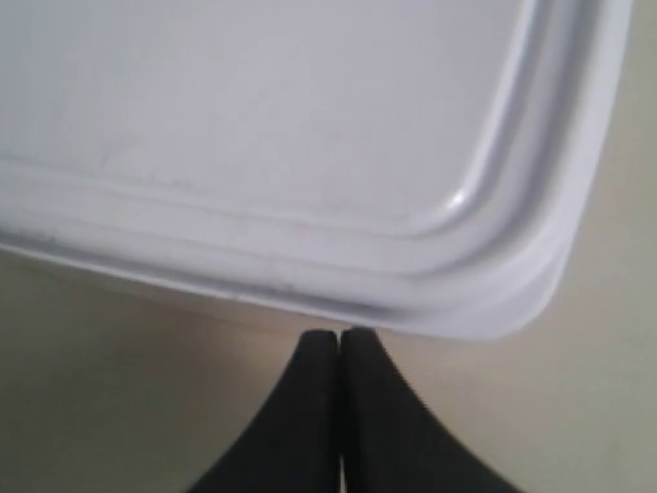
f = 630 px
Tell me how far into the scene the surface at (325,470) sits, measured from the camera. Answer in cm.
Depth: 7.6 cm.

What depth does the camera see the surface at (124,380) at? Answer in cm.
Close to 17.2 cm.

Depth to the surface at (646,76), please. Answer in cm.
I'd say 16.7 cm.

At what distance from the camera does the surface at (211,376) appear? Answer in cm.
Somewhere near 16.7 cm.

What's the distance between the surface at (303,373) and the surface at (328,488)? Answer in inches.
I'd say 1.1 in.

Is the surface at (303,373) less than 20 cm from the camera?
yes

